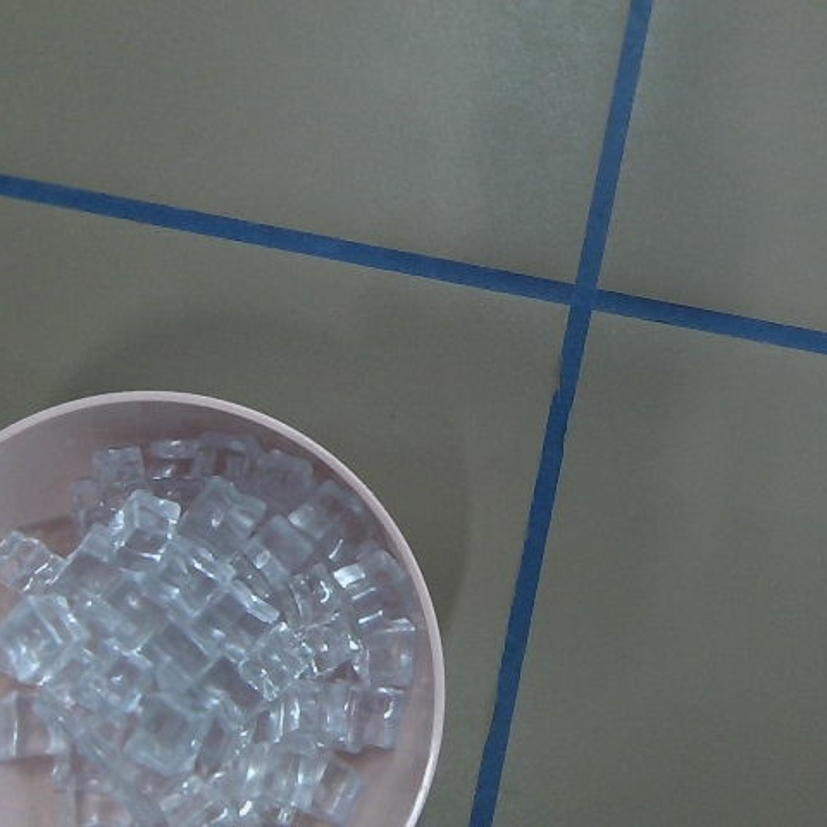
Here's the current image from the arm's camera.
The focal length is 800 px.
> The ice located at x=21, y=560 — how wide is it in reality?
25 mm
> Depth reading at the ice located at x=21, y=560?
315 mm
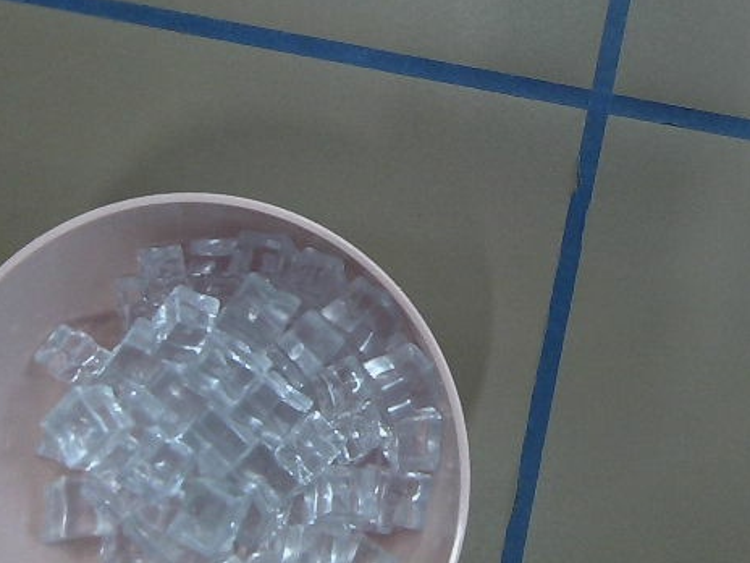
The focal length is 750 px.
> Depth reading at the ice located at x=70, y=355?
311 mm
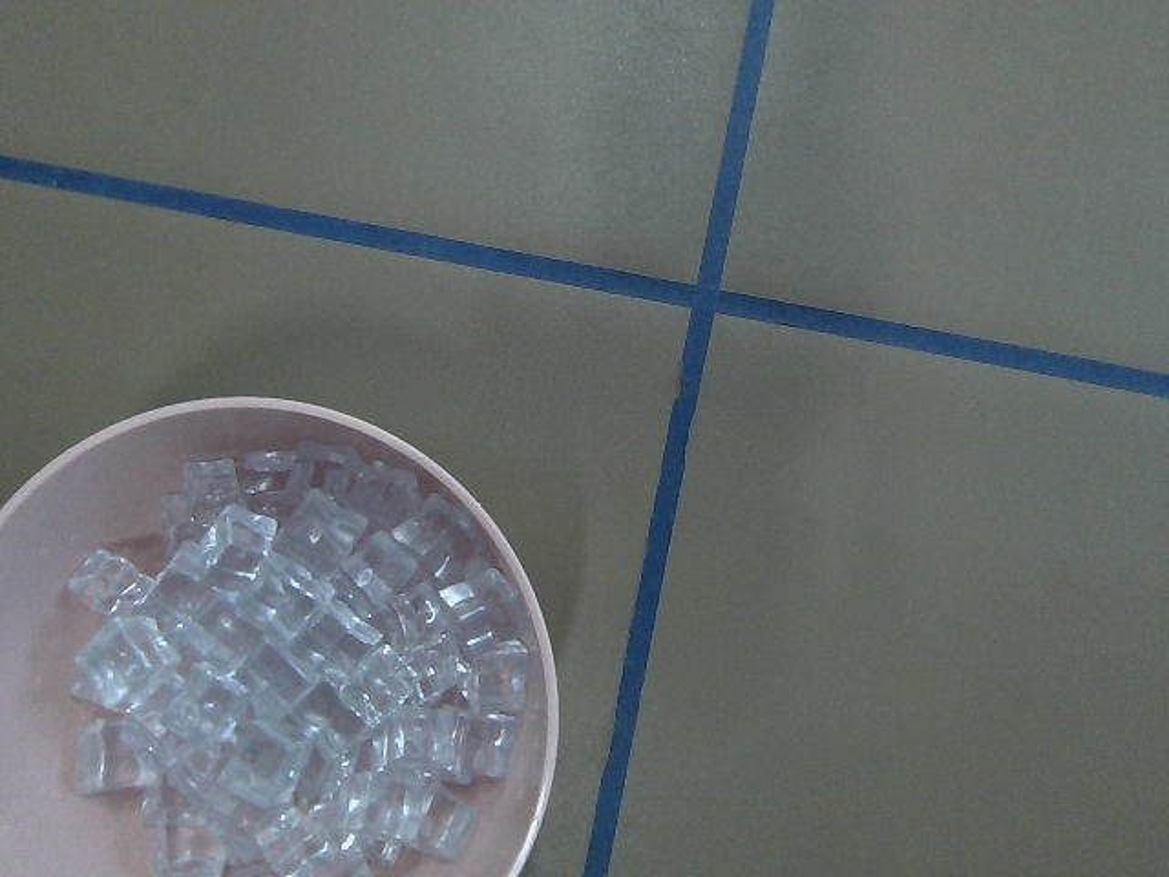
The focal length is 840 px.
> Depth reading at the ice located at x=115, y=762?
310 mm
